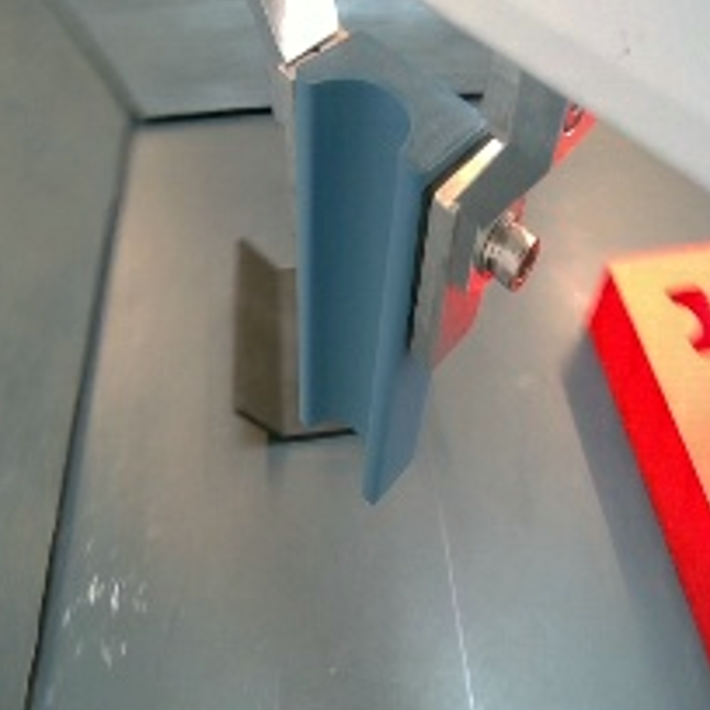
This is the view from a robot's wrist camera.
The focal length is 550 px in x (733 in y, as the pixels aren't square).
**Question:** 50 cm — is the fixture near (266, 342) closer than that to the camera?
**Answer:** yes

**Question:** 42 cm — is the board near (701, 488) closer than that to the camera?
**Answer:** yes

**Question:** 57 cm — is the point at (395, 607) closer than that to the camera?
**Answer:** yes

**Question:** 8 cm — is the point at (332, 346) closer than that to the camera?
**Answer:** no

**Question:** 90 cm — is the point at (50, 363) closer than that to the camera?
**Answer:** yes

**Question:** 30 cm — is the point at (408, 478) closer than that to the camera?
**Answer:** no

